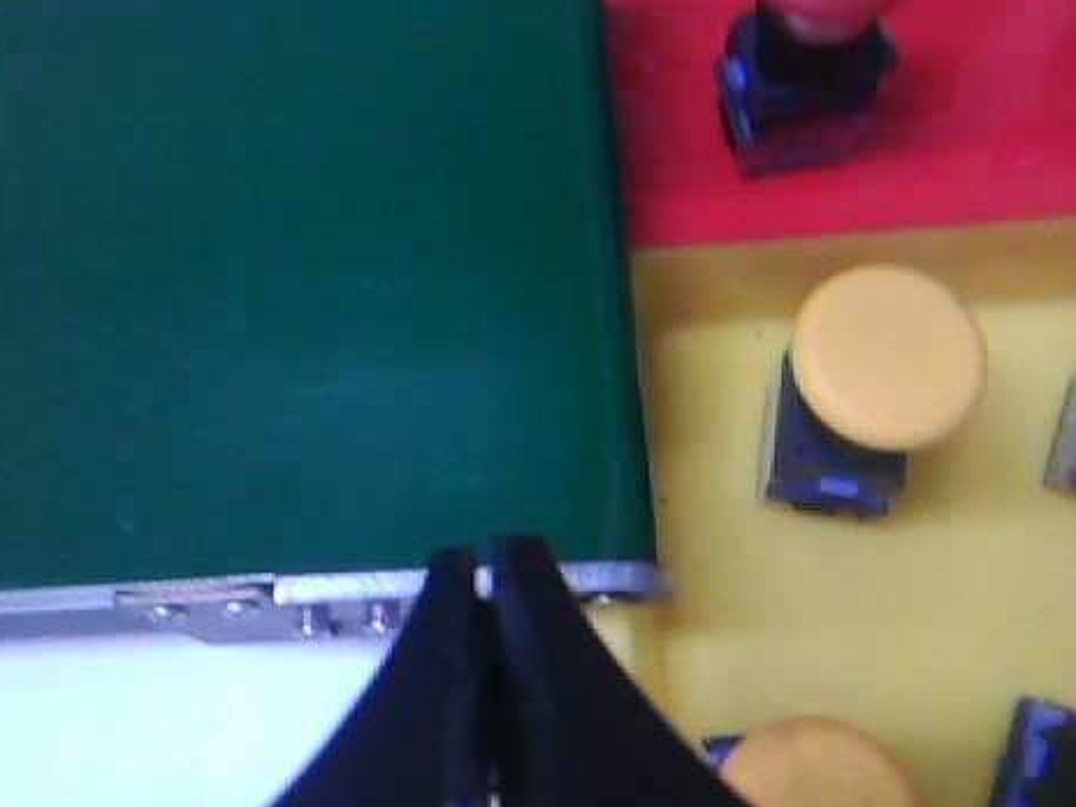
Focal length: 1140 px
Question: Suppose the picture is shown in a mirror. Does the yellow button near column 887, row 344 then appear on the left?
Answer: Yes.

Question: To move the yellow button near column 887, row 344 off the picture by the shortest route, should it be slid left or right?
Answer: Right.

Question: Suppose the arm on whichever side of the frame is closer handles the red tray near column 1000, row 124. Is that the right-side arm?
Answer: Yes.

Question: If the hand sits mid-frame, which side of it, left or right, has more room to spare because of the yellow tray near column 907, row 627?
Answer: Left.

